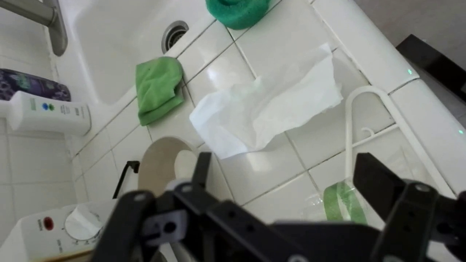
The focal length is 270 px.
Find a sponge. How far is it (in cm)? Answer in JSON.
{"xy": [238, 13], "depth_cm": 37.4}
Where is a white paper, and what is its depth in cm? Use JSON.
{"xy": [269, 109], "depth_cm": 35.0}
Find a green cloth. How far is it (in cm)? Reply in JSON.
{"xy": [156, 87], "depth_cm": 45.9}
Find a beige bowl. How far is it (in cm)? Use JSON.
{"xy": [156, 159], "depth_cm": 40.5}
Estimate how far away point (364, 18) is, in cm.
31.8
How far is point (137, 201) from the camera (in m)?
0.104
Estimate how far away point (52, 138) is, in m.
0.624
